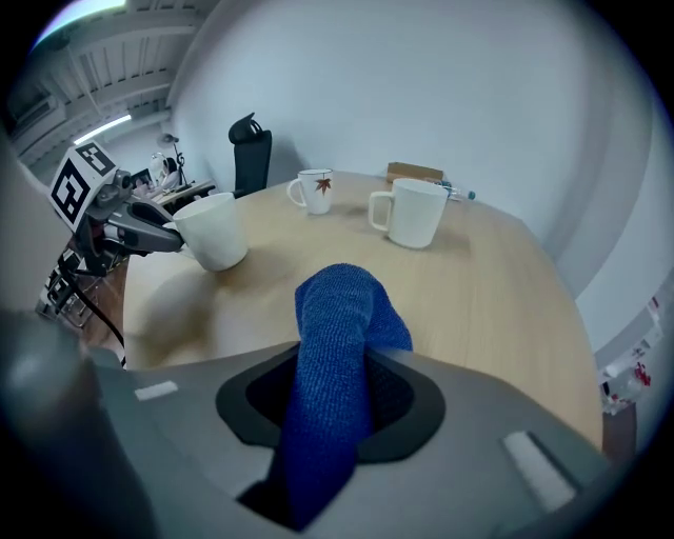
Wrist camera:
Question: Check whether the distance from the camera to the point at x=236, y=331 is below 10 cm.
1. Yes
2. No
Answer: 2

Question: Do you think the point at x=224, y=158 or the point at x=232, y=233 is closer to the camera?
1. the point at x=224, y=158
2. the point at x=232, y=233
Answer: 2

Question: Farther one, the point at x=425, y=304 or the point at x=332, y=133?
1. the point at x=332, y=133
2. the point at x=425, y=304
Answer: 1

Question: Camera-to-point at x=325, y=254 range?
1. 44.5 cm
2. 23.9 cm
Answer: 2

Question: Straight-line distance, the point at x=332, y=133 to the point at x=232, y=233?
1. 86.1 cm
2. 475.1 cm
3. 152.2 cm
4. 268.9 cm
Answer: 1

